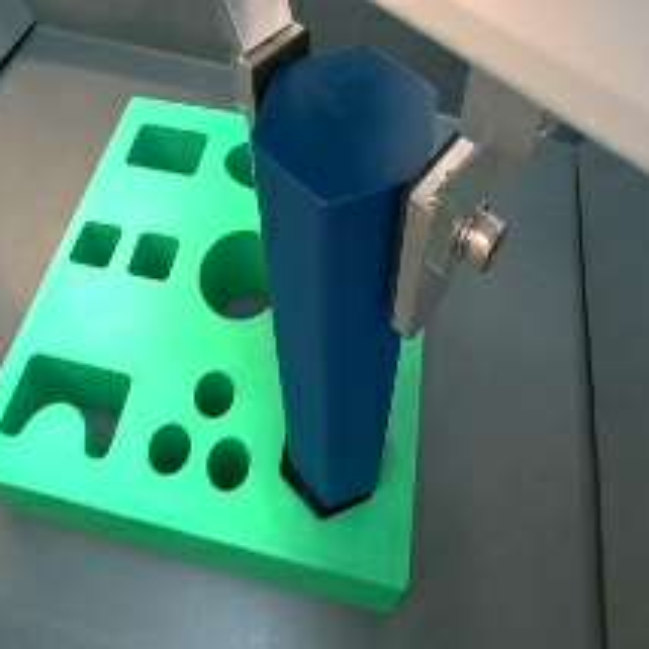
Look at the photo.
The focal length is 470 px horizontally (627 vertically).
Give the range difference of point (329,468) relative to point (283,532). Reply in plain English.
-3.2 cm.
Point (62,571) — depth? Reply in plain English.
The camera is 25.8 cm from point (62,571).
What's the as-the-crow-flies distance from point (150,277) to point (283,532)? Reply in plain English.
Approximately 16.7 cm.
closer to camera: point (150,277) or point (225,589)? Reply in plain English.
Point (225,589) sits closer.
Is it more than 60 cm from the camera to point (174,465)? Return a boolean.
false
